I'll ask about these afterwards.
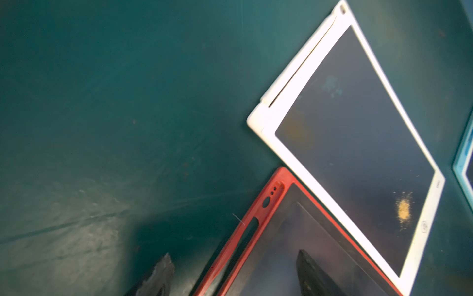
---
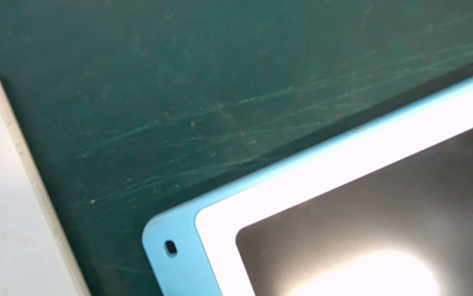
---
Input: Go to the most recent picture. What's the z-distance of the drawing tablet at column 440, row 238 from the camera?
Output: 0.100 m
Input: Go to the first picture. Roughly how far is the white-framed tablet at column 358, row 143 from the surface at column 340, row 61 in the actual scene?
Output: 0.073 m
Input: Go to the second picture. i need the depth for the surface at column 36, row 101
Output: 0.083 m
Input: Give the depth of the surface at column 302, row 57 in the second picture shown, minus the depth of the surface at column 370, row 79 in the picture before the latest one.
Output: -0.075 m
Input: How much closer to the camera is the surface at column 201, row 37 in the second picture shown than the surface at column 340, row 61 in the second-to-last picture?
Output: 0.064 m
